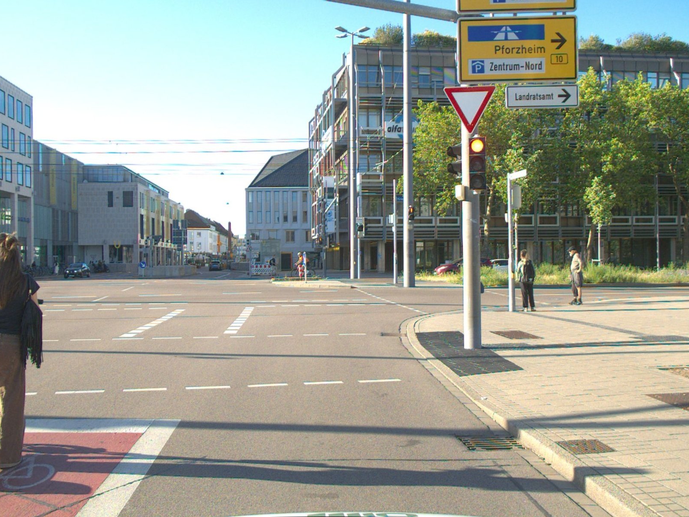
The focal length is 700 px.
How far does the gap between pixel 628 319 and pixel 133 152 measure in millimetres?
27480

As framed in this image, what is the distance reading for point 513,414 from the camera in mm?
6662

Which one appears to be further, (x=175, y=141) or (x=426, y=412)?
(x=175, y=141)

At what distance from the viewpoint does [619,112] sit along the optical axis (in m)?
59.4

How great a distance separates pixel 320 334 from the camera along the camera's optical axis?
1328 centimetres

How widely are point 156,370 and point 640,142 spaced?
187ft

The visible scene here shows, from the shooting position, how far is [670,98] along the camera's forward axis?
212 ft

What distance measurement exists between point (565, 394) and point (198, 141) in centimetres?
2845

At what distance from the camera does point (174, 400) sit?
7.27m

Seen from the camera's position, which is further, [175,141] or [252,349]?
[175,141]

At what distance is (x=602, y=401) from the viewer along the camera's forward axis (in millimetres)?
7099

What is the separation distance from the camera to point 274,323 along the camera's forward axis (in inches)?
603

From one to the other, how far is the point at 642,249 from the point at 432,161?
2999 centimetres

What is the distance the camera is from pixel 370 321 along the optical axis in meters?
15.9

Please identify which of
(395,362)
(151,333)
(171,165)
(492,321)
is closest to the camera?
(395,362)

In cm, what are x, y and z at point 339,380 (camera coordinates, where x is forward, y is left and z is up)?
(859, 6, -143)

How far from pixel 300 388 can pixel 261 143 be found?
27.2 meters

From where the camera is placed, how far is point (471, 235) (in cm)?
6800

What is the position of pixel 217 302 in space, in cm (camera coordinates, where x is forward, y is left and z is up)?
(2190, 401, -132)

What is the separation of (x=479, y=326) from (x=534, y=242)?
63901mm

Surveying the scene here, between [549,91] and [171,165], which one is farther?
[171,165]

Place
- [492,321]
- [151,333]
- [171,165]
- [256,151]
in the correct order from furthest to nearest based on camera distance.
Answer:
[256,151] > [171,165] > [492,321] > [151,333]

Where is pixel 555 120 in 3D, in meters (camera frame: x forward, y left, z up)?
(59.92, -18.07, 11.23)
